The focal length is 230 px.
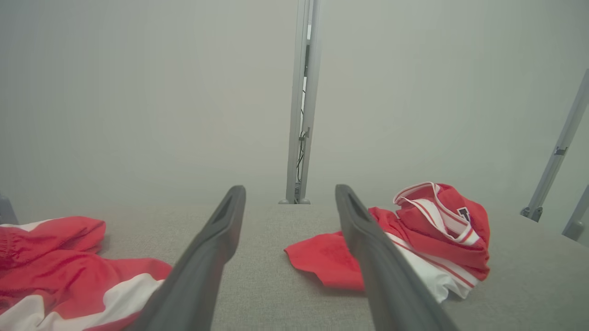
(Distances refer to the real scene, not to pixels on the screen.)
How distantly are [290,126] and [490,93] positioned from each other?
27.38 inches

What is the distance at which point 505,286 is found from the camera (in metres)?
0.30

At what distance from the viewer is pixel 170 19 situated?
1.936ft

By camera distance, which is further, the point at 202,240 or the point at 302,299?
the point at 302,299

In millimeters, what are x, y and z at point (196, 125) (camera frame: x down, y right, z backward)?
(-153, -304, -691)

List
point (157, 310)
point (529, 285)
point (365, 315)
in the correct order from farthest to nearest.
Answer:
point (529, 285) → point (365, 315) → point (157, 310)

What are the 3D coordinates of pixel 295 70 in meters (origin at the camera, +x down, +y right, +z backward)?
(-0.313, 0.002, -0.671)

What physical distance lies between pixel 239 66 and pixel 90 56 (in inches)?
16.20

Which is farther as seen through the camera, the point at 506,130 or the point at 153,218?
the point at 506,130

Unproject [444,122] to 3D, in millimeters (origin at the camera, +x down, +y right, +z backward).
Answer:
(-181, 516, -769)

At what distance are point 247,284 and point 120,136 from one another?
673mm

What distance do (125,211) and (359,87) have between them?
2.305 feet

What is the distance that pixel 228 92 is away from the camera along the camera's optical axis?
66.9 centimetres

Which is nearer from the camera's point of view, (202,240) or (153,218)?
(202,240)

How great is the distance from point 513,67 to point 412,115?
1.238 ft

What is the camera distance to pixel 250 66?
2.140 ft

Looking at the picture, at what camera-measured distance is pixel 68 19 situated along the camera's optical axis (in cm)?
55.9

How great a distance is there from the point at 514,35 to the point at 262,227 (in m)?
0.98

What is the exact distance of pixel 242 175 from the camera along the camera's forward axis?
763 mm

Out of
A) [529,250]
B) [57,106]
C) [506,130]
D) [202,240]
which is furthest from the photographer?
[506,130]

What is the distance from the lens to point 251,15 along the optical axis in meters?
0.61

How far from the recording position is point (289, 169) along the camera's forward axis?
77.6cm

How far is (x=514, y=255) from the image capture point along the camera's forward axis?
371mm
